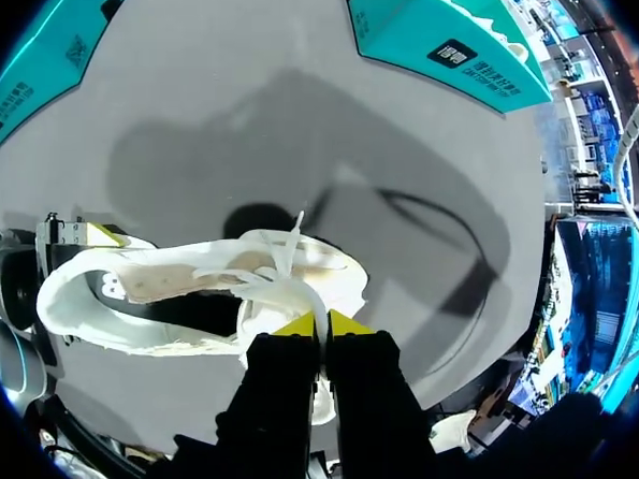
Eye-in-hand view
Seen from the camera, which is farther off, the point at (448, 322) or the point at (410, 88)?
point at (448, 322)
What's the range from the camera to the point at (388, 105)? Report lengths in centimetres. Leave out the unit.
23.8
Looking at this photo, is the point at (459, 91) or the point at (248, 115) farther from where the picture was taken?
point at (459, 91)
Find out if the point at (296, 55) is farther than 8.2 cm from the camera
Return a boolean.
True
Please tell me the depth of the point at (393, 63) as seen from the camera. Report lengths in centimetres. Leave out the unit.
23.1
